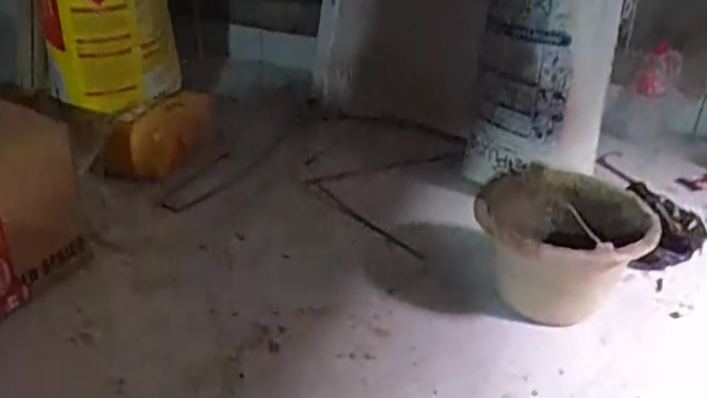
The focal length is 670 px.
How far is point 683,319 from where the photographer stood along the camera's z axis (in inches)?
41.67

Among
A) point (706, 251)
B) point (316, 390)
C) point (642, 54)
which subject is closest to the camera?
point (316, 390)

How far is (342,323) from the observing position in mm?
1019

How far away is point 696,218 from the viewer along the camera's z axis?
4.225ft

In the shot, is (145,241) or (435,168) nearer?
(145,241)

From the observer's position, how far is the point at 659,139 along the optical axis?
5.206 feet

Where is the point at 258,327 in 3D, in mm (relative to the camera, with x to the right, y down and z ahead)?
(-148, 201, 1037)

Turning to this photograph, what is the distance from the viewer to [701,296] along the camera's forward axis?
1.102 meters

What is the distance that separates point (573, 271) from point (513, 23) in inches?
19.96

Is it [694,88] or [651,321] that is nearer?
[651,321]

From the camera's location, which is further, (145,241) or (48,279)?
(145,241)

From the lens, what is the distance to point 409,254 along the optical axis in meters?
1.237

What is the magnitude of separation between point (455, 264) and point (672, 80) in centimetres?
77.6

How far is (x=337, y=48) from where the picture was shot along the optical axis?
1612 millimetres

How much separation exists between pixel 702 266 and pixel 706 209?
30.1 centimetres

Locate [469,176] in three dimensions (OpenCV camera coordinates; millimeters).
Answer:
(249, -48, 1435)

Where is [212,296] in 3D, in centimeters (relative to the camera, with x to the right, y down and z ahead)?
(-21.8, 15.1, 103.0)

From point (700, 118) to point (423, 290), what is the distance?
2.822 ft

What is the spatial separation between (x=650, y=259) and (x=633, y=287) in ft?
0.258

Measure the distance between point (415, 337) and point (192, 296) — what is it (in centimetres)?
36.1

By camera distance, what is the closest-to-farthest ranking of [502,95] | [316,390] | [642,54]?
[316,390] → [502,95] → [642,54]

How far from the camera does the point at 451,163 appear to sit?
5.290ft

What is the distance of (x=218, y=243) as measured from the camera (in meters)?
1.164
